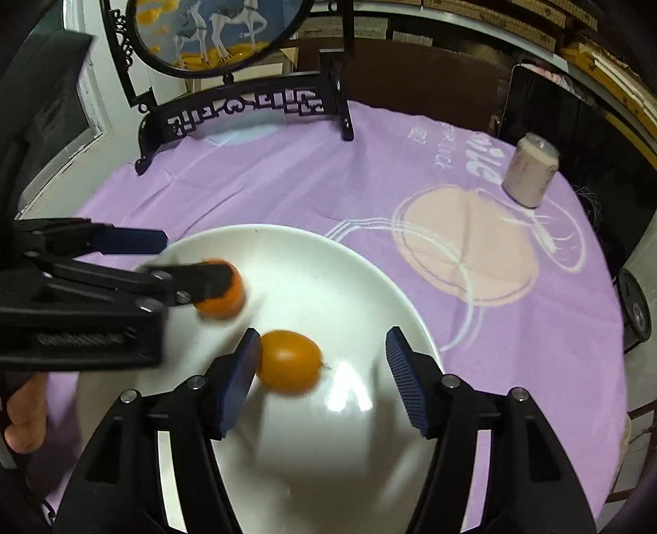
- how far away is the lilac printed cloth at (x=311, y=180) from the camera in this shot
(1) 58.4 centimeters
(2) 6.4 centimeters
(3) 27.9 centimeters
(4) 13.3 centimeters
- 3
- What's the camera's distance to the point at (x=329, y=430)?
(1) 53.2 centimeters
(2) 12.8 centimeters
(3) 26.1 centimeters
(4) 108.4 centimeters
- 2
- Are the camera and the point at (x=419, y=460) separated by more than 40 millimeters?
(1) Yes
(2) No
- 1
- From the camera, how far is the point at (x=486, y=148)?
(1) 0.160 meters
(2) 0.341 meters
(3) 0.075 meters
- 2
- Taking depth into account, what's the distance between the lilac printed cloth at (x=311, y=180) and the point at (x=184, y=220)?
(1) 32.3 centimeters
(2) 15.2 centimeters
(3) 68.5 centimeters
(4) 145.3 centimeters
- 2
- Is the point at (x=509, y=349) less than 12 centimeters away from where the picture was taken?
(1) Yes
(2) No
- 2
